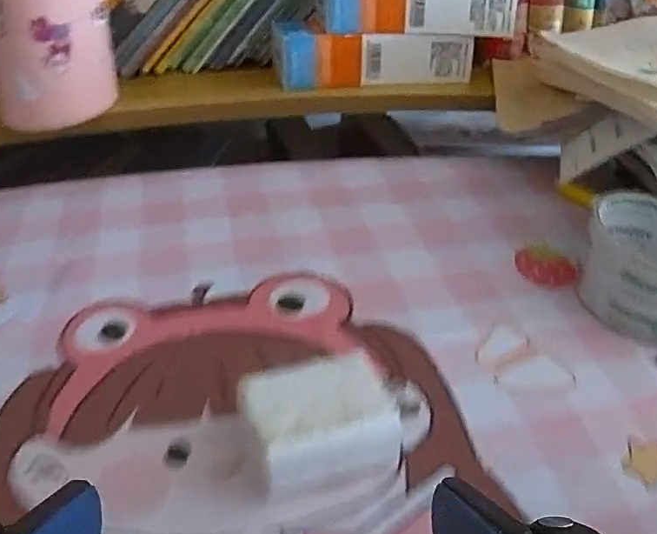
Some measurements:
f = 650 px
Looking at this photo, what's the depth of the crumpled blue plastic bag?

I can't find the crumpled blue plastic bag in this picture.

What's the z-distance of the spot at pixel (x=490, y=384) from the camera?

Looking through the camera, the spot at pixel (x=490, y=384) is about 27.3 cm away.

